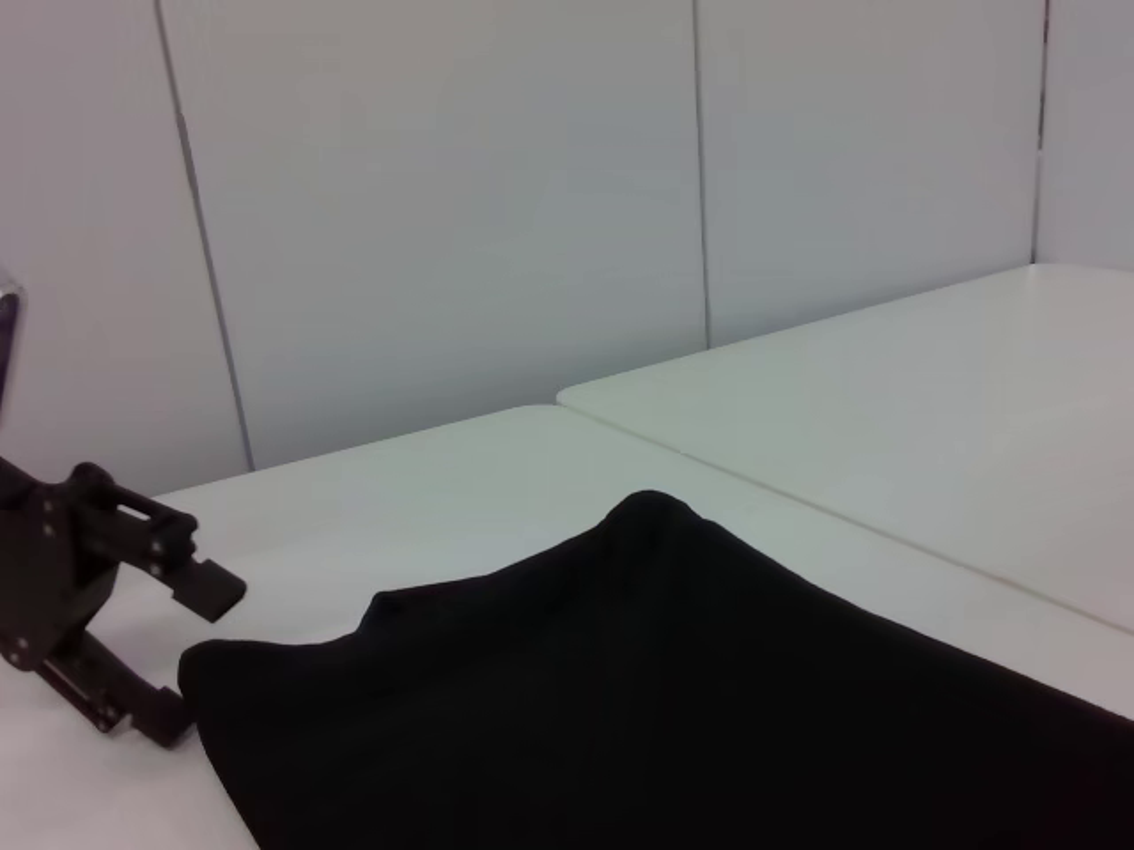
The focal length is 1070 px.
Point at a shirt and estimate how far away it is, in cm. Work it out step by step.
Position in the image: (709, 709)
Edges: (179, 670), (1010, 670)
Span in the image = 1010 - 179 = 831 px
True span ≈ 33.4 cm
Distance from the camera = focal length * true span / span in the image = 1070 * 33.4 / 831 = 43.0 cm
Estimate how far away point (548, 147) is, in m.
0.815
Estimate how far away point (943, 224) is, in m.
1.021
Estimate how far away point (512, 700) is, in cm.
41.8
